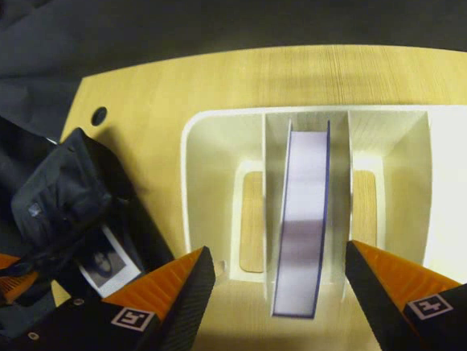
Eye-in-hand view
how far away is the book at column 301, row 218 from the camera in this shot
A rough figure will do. 16 cm.
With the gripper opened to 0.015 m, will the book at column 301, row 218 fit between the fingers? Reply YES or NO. NO.
